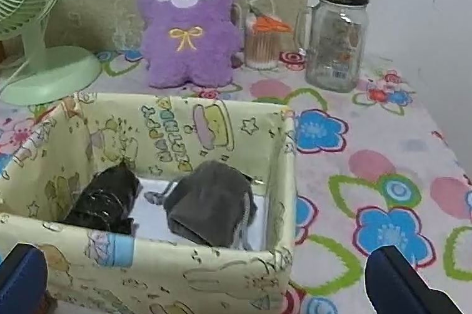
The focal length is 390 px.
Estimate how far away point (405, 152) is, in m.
0.40
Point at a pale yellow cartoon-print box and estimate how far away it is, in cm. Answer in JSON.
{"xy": [192, 287], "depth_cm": 20.5}
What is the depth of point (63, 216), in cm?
30.7
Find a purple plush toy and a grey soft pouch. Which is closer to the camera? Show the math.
Purple plush toy: pixel (192, 42), depth ≈ 49.8 cm
Grey soft pouch: pixel (209, 208), depth ≈ 27.8 cm
Depths: 27.8 < 49.8
Closer: grey soft pouch
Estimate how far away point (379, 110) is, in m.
0.47
